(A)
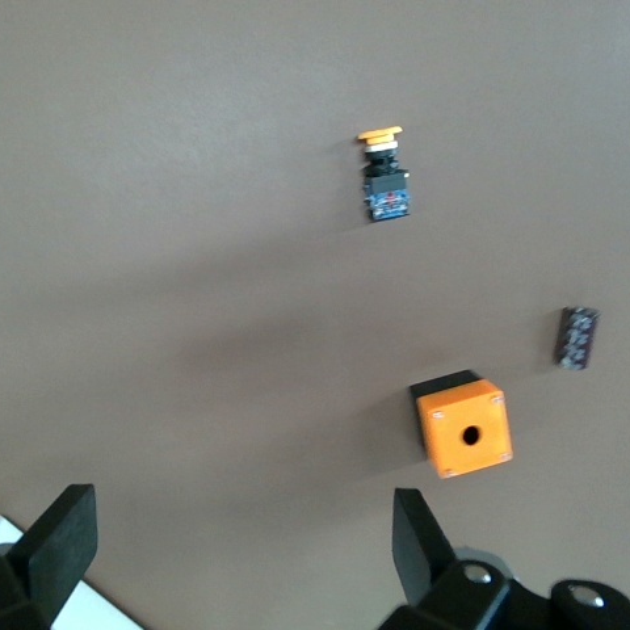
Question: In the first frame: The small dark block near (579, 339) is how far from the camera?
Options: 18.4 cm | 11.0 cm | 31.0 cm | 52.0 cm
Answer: 52.0 cm

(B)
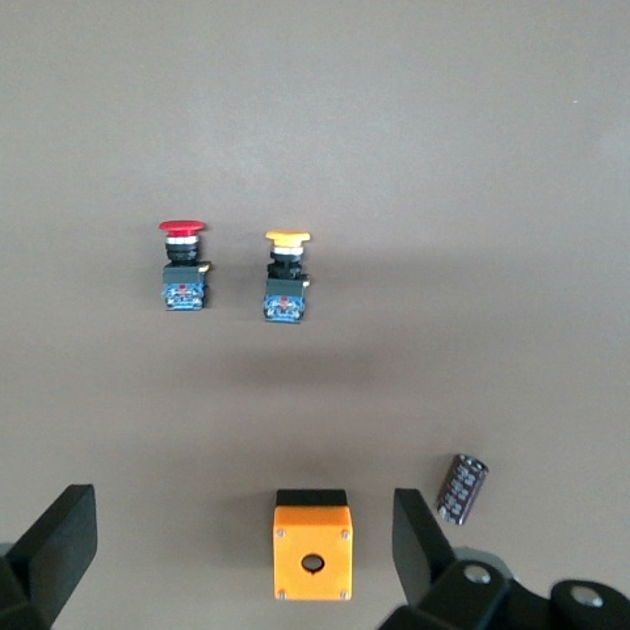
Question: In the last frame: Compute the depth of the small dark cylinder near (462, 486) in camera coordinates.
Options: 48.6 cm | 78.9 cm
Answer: 48.6 cm

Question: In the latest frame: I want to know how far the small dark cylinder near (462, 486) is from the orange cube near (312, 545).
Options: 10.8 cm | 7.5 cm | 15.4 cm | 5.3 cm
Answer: 15.4 cm

